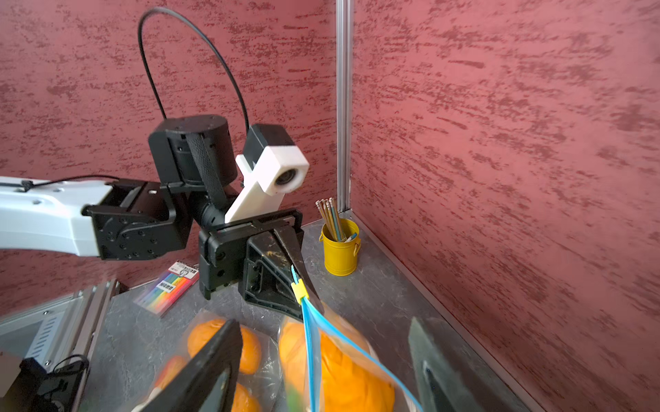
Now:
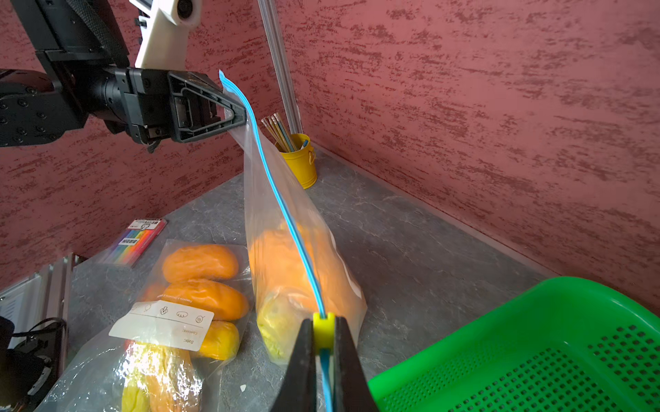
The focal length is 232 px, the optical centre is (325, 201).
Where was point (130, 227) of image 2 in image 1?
[171, 268]
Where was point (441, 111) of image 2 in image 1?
[515, 265]
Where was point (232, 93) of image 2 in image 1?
moved
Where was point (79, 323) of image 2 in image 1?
[100, 369]
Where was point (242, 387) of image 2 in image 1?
out of view
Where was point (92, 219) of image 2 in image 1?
hidden
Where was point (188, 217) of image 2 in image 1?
hidden
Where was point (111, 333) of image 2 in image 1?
out of view
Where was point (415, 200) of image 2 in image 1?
[463, 333]
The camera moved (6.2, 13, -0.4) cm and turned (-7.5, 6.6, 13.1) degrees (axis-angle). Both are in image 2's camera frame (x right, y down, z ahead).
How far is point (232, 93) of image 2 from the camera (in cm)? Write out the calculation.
In image 1: it moved, so can't triangulate
Depth by eye ≈ 23.3 cm
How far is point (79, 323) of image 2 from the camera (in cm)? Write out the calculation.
In image 1: (100, 369)
Lens distortion: small, but non-square pixels can throw off triangulation
Depth by eye ≈ 46.4 cm
